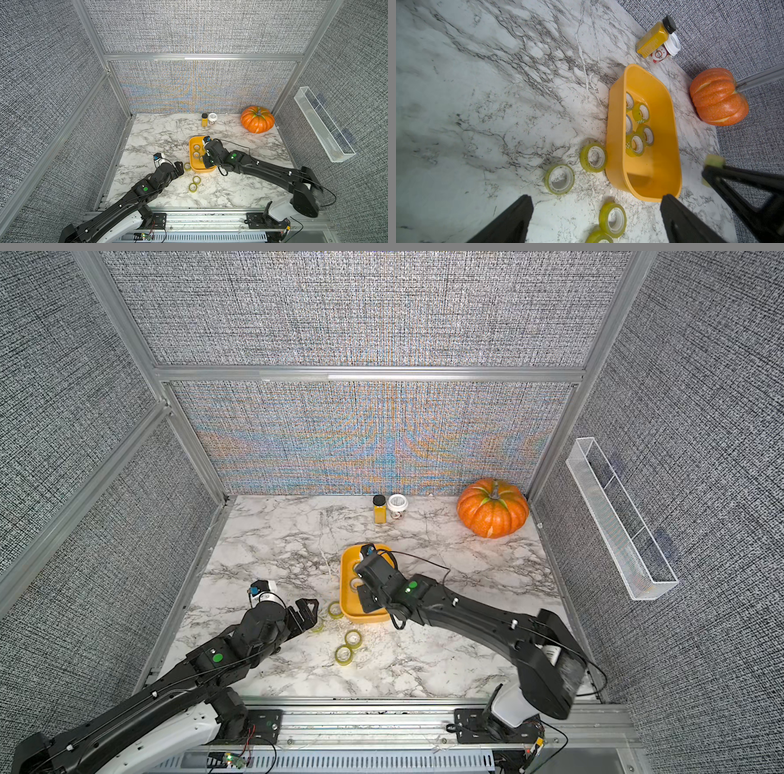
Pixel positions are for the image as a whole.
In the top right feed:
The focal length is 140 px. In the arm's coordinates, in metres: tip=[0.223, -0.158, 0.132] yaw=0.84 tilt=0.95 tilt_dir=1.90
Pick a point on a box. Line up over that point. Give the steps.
Box: pixel (654, 158)
Spot straight below the gripper: (549, 187)
Offset right in the image ≈ 0.240 m
Offset up in the image ≈ 0.045 m
Image right, in the arm's axes = (cos(yaw), sin(yaw)) = (cos(0.84), sin(0.84)) = (0.667, 0.745)
Image up, in the arm's axes = (-sin(yaw), cos(yaw)) = (-0.745, 0.667)
Move = offset right × image right + offset up × image up = 0.240 × (0.667, 0.745) + 0.045 × (-0.745, 0.667) = (0.127, 0.209) m
Target = tip + move = (0.223, -0.158) + (0.127, 0.209) = (0.350, 0.051) m
Distance to move = √(0.127² + 0.209²) = 0.245 m
Lined up to begin with (within 0.02 m)? 0.245 ≥ 0.02, so no
